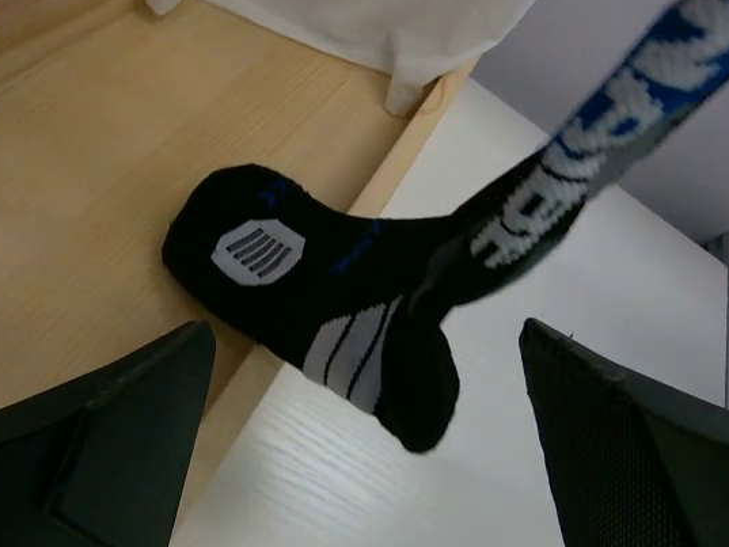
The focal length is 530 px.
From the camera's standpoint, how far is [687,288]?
49.3cm

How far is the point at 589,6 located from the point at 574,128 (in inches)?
16.97

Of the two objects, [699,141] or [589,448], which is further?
[699,141]

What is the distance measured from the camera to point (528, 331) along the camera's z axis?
0.480ft

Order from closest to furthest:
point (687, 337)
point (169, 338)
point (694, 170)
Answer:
point (169, 338) < point (687, 337) < point (694, 170)

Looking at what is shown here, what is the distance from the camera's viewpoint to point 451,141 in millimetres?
449

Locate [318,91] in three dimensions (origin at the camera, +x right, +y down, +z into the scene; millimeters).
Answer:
(-36, -140, 404)

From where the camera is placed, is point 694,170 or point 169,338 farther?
point 694,170

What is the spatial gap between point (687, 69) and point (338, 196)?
0.29m

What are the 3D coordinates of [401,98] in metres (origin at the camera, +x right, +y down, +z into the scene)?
(0.029, -0.137, 0.414)

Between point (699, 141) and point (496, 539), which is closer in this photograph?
point (496, 539)

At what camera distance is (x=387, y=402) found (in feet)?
0.64

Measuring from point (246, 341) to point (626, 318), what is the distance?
12.62 inches

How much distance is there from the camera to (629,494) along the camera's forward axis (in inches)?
3.50

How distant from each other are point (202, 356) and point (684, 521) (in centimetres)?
11.4

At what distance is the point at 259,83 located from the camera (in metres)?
0.38

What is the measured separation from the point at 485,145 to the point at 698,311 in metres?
0.25

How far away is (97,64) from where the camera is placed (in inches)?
13.13

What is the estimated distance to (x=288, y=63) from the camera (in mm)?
404

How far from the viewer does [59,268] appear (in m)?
0.27

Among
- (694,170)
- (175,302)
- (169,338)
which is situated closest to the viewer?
(169,338)

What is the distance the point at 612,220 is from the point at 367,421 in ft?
1.05

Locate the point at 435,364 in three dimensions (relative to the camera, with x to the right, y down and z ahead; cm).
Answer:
(2.5, 3.2, 19.1)
